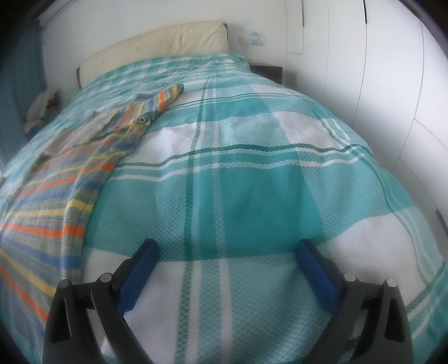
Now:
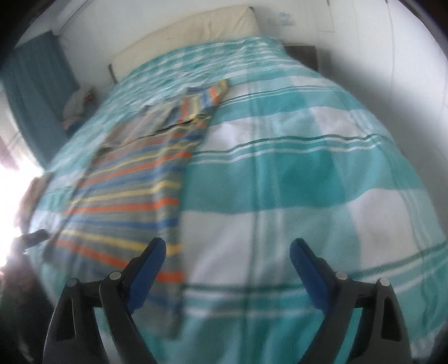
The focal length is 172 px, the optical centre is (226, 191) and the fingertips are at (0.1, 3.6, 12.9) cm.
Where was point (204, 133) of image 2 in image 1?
[138, 141]
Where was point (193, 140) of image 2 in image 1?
[122, 149]
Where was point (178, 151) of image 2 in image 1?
[101, 161]
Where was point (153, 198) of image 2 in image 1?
[62, 222]
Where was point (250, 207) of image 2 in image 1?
[178, 250]
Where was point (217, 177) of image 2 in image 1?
[139, 201]
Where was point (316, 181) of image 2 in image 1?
[283, 210]
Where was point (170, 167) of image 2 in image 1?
[86, 181]
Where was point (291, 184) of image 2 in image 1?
[244, 213]
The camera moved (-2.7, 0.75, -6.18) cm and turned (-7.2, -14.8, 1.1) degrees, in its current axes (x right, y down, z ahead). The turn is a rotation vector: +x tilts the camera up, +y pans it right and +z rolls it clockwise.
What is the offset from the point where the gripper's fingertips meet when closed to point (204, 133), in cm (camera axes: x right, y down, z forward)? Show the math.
Same point in image 1: (138, 141)
Lens distortion: too large to triangulate
Estimated depth ≈ 27.1 cm
Right of the camera ≈ -3.6 cm
Down from the camera ≈ -9.5 cm
Offset = (right, down, depth) - fingertips = (-3.6, -9.5, 27.1) - (0.1, 3.6, 12.9) = (-3.7, -13.1, 14.2) cm
Between the fingers? no
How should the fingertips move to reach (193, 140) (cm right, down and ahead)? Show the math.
Same point in image 1: (122, 149)
Lens distortion: too large to triangulate
Estimated depth ≈ 26.2 cm
Right of the camera ≈ -5.3 cm
Down from the camera ≈ -8.1 cm
Offset = (right, down, depth) - fingertips = (-5.3, -8.1, 26.2) - (0.1, 3.6, 12.9) = (-5.4, -11.7, 13.3) cm
Between the fingers? no
